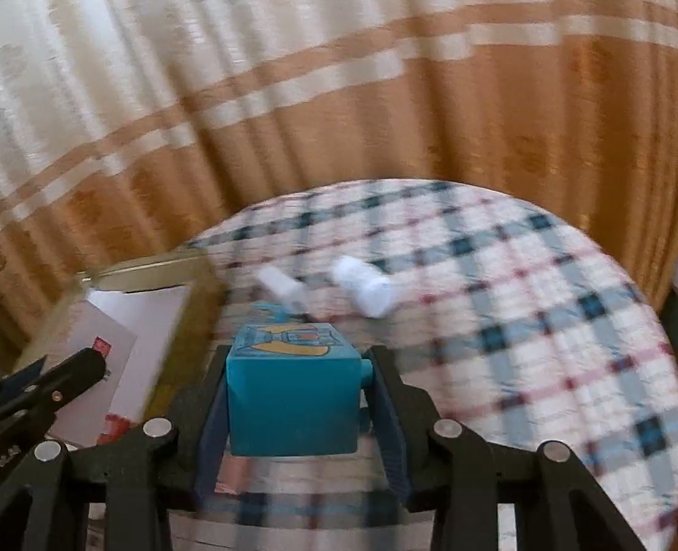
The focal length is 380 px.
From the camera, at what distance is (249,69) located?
16.94 inches

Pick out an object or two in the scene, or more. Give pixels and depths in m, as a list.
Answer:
- white bottle (366, 288): 0.286 m
- teal toy block (292, 397): 0.099 m
- plaid table (510, 326): 0.253 m
- small white box (280, 286): 0.308 m
- white-lined box (135, 320): 0.368 m

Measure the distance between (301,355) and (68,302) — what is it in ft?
1.335

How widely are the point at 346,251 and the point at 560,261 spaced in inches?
8.15

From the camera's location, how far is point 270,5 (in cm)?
37.1

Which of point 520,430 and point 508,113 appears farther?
point 508,113

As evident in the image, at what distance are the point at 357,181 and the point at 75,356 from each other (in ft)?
1.294

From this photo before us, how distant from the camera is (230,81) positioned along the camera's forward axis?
446 mm

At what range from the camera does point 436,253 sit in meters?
0.339

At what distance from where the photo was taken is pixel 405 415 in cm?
8.3

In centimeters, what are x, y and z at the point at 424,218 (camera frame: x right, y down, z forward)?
(8.8, -5.8, 38.0)

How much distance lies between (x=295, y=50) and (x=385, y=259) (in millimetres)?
287

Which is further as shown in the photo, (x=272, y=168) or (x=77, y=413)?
(x=272, y=168)

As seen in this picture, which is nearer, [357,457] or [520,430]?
[520,430]

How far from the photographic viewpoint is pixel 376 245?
1.232 feet

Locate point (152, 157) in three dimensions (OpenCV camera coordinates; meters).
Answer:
(-0.322, -0.204, 0.577)

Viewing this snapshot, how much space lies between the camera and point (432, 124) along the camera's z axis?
1.639 feet

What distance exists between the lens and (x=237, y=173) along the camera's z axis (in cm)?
54.4
